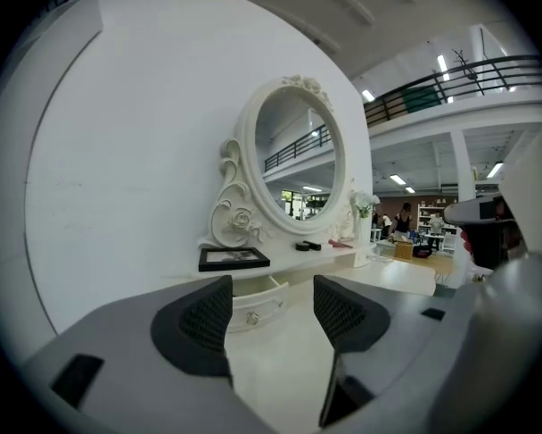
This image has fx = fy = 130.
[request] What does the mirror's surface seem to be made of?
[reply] Reflective glass
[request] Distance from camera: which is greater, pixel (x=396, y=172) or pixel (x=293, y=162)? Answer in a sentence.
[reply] Between pixel (x=396, y=172) and pixel (x=293, y=162), the one lying at greater depth is pixel (x=396, y=172).
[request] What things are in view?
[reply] A white vanity with a mirror and an open drawer, a black frame, small dark objects, flowers, railings, and people in the background.
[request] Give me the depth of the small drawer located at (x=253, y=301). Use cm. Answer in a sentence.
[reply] The small drawer located at (x=253, y=301) is at a depth of 20.9 centimetres.
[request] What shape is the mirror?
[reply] The mirror is oval.
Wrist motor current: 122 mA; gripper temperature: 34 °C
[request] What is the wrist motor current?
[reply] The wrist motor current is 122 mA.
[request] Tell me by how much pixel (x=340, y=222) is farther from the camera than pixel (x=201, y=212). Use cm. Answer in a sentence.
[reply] The depth of pixel (x=340, y=222) minus the depth of pixel (x=201, y=212) comes out to 22.5 centimetres.
